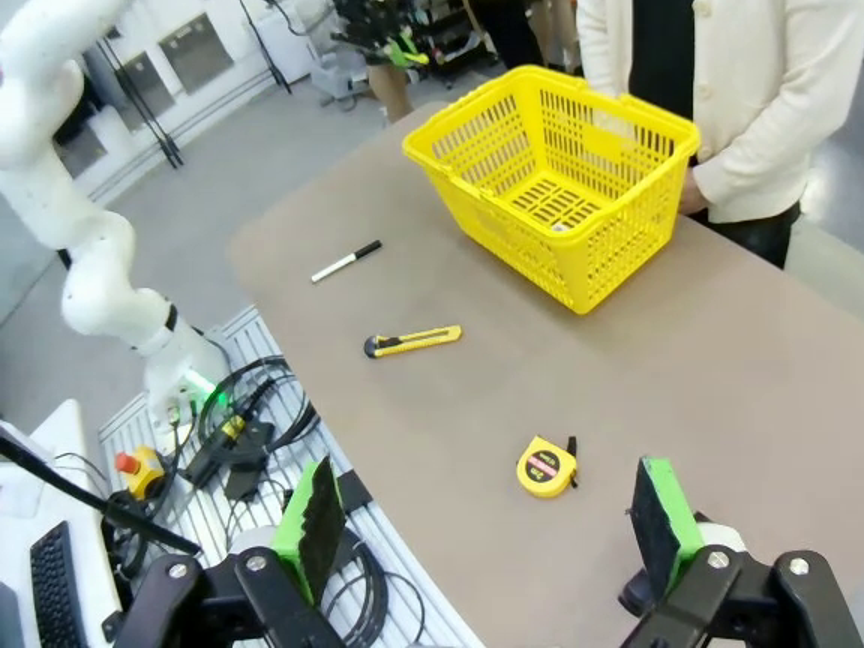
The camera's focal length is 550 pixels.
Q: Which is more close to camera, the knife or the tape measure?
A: The tape measure
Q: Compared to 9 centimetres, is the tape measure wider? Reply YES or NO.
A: NO
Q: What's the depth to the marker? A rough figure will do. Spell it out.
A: Ninety-one centimetres
